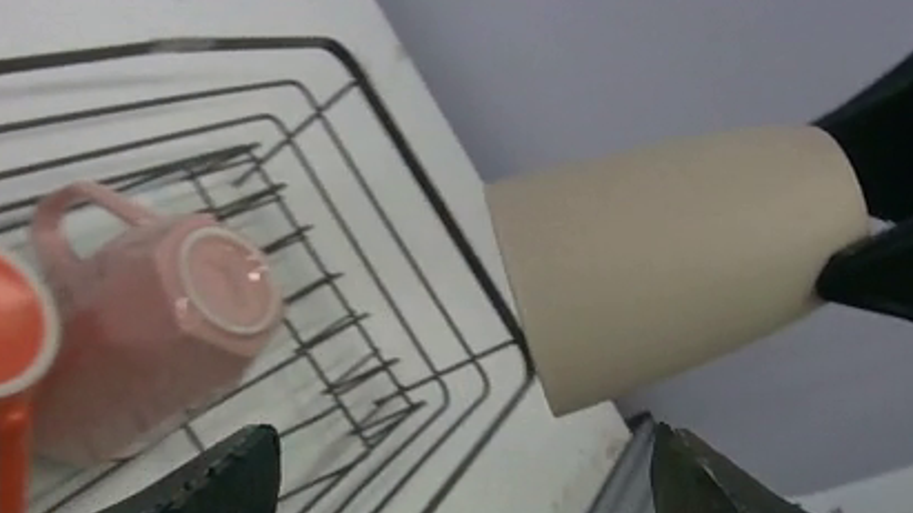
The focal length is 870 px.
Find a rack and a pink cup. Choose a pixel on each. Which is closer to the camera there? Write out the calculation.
Rack: pixel (394, 369), depth ~ 63.1 cm
Pink cup: pixel (172, 305), depth ~ 32.1 cm
Depths: 32.1 < 63.1
Closer to the camera: pink cup
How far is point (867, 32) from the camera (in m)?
0.766
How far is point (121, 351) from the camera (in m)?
0.328
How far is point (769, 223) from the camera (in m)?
0.242
